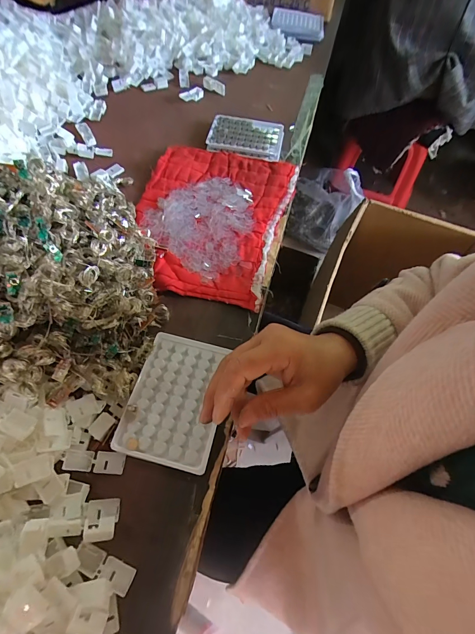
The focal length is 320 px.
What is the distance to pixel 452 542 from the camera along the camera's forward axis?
0.171m

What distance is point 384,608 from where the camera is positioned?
192 millimetres

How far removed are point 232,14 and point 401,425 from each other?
1067mm

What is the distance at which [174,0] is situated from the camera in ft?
2.455

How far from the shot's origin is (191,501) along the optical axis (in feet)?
0.999

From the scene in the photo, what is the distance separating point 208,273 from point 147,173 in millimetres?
223

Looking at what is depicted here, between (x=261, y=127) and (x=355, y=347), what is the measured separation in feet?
1.603

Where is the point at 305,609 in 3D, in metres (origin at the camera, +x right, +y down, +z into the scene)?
(0.080, 0.341, 0.369)

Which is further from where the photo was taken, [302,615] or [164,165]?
[164,165]

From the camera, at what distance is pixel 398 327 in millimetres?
319

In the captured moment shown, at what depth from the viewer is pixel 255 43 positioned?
2.613 ft

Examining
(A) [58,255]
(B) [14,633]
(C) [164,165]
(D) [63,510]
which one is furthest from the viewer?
(C) [164,165]

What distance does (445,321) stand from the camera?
0.749ft

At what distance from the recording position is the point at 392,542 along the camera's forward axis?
0.665 ft

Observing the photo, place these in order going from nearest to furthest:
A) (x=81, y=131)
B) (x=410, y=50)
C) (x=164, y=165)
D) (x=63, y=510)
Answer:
(x=63, y=510) → (x=164, y=165) → (x=81, y=131) → (x=410, y=50)

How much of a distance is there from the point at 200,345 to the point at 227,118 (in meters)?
0.473

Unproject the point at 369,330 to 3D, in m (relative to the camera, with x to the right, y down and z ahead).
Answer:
(0.126, 0.013, 0.303)

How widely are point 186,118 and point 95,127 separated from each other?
7.06 inches

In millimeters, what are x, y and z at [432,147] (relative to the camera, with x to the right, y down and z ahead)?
(677, -588, 1099)

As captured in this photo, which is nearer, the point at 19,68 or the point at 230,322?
the point at 230,322

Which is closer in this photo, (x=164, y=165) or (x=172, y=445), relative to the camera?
(x=172, y=445)

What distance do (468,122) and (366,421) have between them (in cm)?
132.5

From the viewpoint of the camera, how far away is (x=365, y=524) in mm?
231
